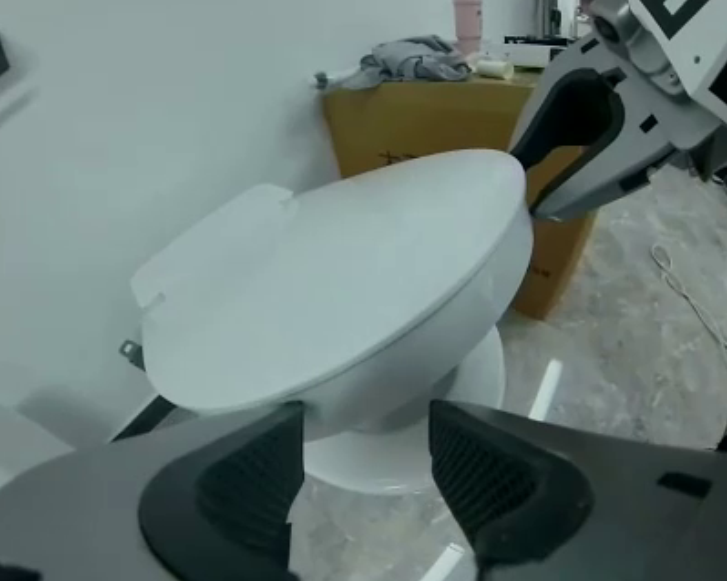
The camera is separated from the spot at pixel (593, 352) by 67.5 centimeters.
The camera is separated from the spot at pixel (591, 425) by 55.9 centimeters.
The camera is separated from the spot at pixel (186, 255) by 49.6 centimeters.
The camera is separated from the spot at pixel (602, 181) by 11.3 centimeters.
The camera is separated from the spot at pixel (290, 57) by 62.4 centimeters.
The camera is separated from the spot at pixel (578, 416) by 58.4 centimeters.
